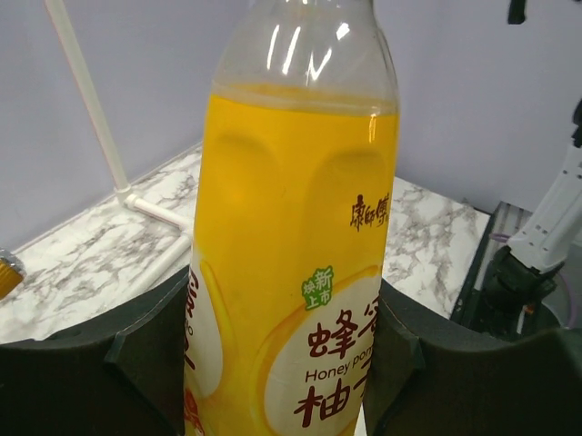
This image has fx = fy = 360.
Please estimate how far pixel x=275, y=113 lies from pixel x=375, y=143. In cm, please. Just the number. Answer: 2.4
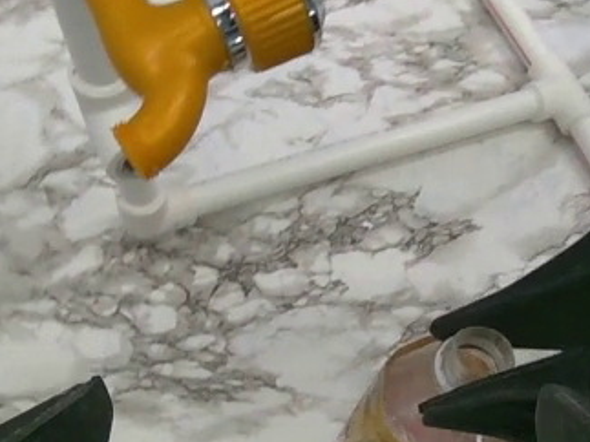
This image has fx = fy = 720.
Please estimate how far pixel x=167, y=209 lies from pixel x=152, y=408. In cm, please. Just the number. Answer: 13.8
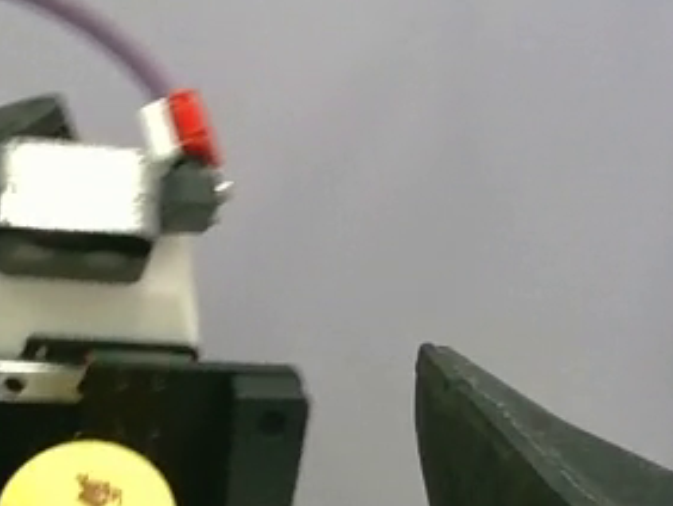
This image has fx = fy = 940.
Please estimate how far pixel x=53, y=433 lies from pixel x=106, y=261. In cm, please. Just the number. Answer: 5.5
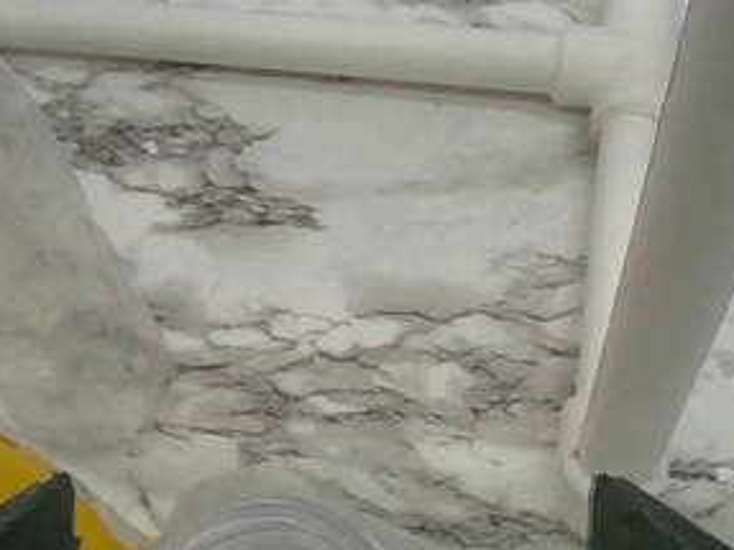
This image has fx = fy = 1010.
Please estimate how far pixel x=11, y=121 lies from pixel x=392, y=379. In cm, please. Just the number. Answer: 17.9
